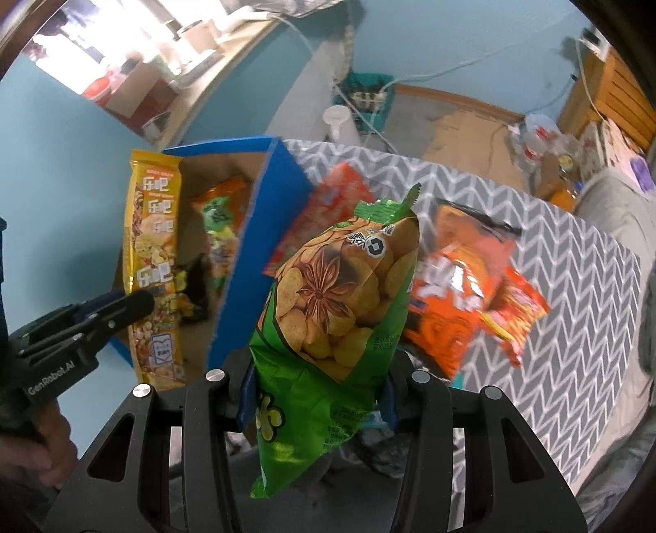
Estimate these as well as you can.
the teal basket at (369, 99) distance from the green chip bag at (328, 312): 133.1 cm.
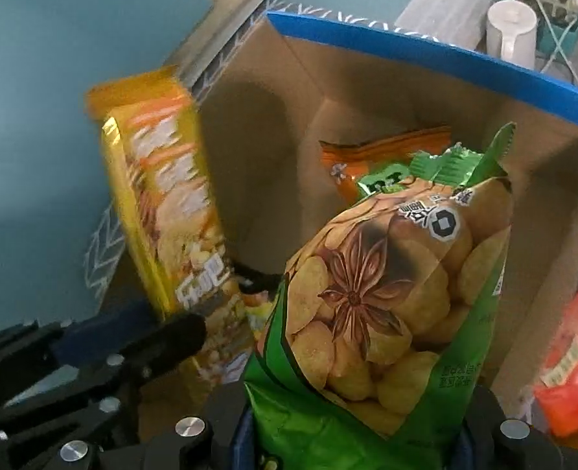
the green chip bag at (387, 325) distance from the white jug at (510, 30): 94.1 cm.
